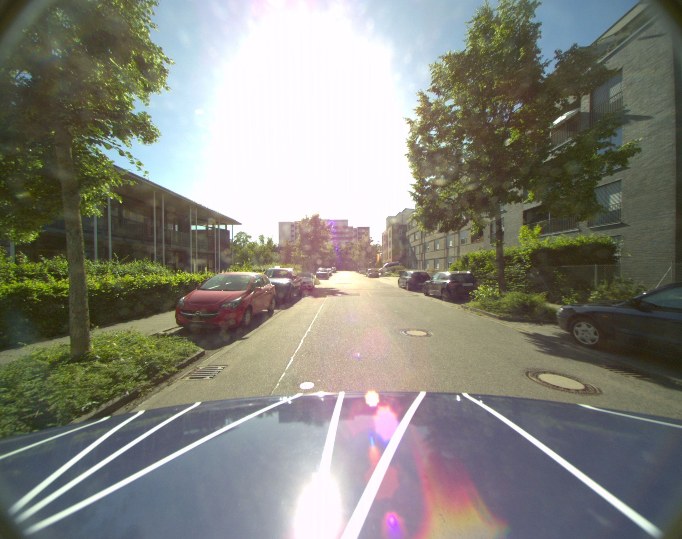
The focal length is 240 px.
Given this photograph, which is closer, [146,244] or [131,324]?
[131,324]

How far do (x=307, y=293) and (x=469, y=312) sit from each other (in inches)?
426

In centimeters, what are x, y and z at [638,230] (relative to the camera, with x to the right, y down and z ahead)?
(1460, -207, 1181)

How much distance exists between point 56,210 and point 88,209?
359 mm

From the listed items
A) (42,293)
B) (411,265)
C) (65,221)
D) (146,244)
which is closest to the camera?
(65,221)

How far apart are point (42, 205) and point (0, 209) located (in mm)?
576

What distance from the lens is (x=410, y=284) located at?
17.1 metres

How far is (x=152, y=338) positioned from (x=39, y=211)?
3397 millimetres

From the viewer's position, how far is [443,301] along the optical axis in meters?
11.7

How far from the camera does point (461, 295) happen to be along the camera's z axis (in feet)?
35.7

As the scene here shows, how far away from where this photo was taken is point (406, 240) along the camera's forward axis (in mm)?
63184

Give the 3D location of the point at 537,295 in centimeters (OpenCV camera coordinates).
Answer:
(862, 101, 1055)

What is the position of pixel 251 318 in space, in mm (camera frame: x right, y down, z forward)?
(-2572, 1317, 6763)

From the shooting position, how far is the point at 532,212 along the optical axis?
1919 centimetres

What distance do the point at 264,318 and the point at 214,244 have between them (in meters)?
19.9

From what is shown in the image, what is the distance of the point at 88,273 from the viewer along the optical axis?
9073mm

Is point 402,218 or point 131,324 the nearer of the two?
point 131,324

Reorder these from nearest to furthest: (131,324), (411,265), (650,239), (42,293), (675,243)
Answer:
(42,293), (131,324), (675,243), (650,239), (411,265)

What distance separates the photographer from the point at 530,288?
1076 cm

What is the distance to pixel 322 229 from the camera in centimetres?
2485

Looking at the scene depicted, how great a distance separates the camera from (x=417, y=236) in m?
48.7

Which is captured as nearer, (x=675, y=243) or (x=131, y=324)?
(x=131, y=324)

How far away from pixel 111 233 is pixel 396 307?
16440mm
